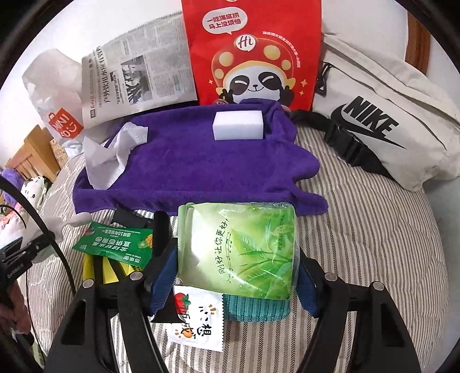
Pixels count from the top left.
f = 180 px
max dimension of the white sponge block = 3.1 inches
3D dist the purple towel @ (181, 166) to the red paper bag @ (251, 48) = 9.2 inches
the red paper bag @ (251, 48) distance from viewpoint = 8.7 inches
